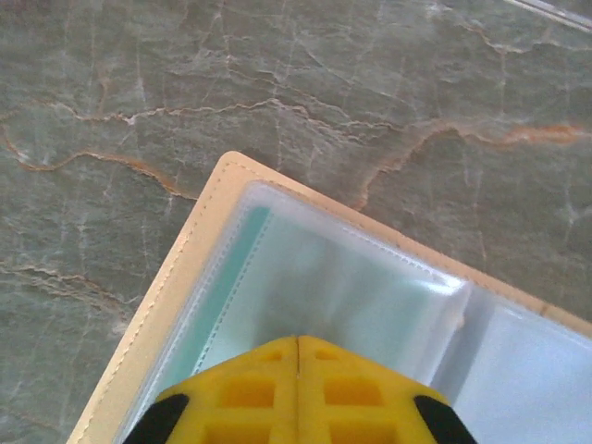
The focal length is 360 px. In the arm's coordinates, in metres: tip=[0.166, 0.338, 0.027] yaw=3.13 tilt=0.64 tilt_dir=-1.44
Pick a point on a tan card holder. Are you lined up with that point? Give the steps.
Tan card holder: at (175, 277)
Going straight down, the gripper lands at: (305, 346)
Offset right in the image ≈ -0.040 m
Offset up in the image ≈ 0.021 m
Image right, in the arm's axes = (cos(yaw), sin(yaw)) = (cos(3.13), sin(3.13)) = (-1.000, 0.012)
Image up, in the arm's axes = (-sin(yaw), cos(yaw)) = (-0.012, -1.000)
Move = offset right × image right + offset up × image up = -0.040 × (-1.000, 0.012) + 0.021 × (-0.012, -1.000) = (0.040, -0.021) m
Target = tip + move = (0.166, 0.338) + (0.040, -0.021) = (0.206, 0.317) m
Length of the move = √(0.040² + (-0.021)²) = 0.045 m
Lined up (within 0.02 m)? 0.045 ≥ 0.02, so no
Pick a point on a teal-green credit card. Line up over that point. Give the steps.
Teal-green credit card: at (217, 306)
Going straight down, the gripper lands at: (305, 346)
Offset right in the image ≈ -0.026 m
Offset up in the image ≈ 0.012 m
Image right, in the arm's axes = (cos(yaw), sin(yaw)) = (cos(3.13), sin(3.13)) = (-1.000, 0.012)
Image up, in the arm's axes = (-sin(yaw), cos(yaw)) = (-0.012, -1.000)
Move = offset right × image right + offset up × image up = -0.026 × (-1.000, 0.012) + 0.012 × (-0.012, -1.000) = (0.026, -0.012) m
Target = tip + move = (0.166, 0.338) + (0.026, -0.012) = (0.192, 0.326) m
Length of the move = √(0.026² + (-0.012)²) = 0.029 m
Lined up already (within 0.02 m)? 0.029 ≥ 0.02, so no
